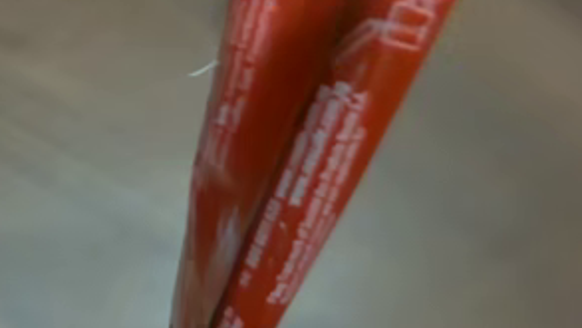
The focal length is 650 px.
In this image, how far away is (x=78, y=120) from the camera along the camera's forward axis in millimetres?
349

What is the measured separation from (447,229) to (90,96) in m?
0.22

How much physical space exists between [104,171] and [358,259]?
153mm

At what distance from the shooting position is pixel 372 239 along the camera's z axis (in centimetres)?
38.3

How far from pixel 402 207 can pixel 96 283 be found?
18.2 cm

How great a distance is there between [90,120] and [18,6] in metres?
0.08

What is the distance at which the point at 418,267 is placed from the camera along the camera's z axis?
1.270 ft

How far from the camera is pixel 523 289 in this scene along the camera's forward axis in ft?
1.32

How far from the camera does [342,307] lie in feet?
1.21

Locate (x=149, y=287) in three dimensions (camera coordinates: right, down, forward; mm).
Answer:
(-76, 66, 340)

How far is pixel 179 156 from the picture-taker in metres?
0.36

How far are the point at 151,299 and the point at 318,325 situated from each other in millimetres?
94

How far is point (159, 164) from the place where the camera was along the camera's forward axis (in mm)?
357

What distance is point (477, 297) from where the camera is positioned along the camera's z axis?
39.4 centimetres

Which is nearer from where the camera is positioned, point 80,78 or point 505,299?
point 80,78

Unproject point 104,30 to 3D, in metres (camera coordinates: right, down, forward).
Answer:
(-0.108, -0.077, 0.364)

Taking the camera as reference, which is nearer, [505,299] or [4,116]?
[4,116]

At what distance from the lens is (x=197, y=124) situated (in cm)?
36.7

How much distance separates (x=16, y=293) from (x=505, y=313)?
10.97 inches

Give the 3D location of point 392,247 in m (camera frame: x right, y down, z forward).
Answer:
(0.057, 0.049, 0.385)
